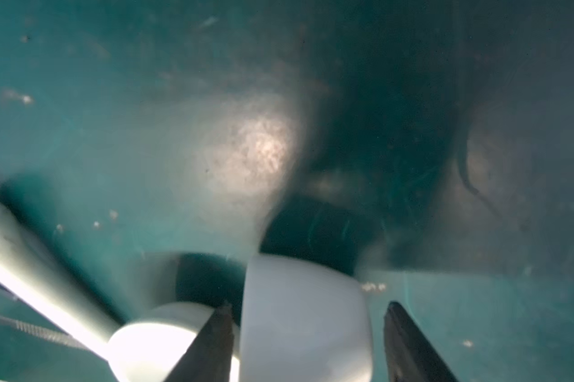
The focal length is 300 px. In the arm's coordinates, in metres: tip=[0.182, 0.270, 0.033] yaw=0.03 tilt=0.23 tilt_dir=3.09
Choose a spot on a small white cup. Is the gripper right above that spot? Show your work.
Small white cup: at (302, 338)
Where the gripper would land: (299, 319)
Error right in the image ≈ 0.003 m
Error up in the image ≈ 0.006 m (measured parallel to the ground, though from here the point appears below the landing spot)
Image right, in the arm's axes = (cos(yaw), sin(yaw)) = (cos(0.03), sin(0.03)) = (1.000, 0.030)
Image up, in the arm's axes = (-sin(yaw), cos(yaw)) = (-0.030, 1.000)
Move = error right · image right + error up · image up = 0.003 · (1.000, 0.030) + 0.006 · (-0.030, 1.000) = (0.003, 0.006) m
Target = tip + move = (0.182, 0.270) + (0.003, 0.006) = (0.185, 0.276) m
Distance to move = √(0.003² + 0.006²) = 0.007 m
Lined up (within 0.02 m)? 0.007 < 0.02, so yes
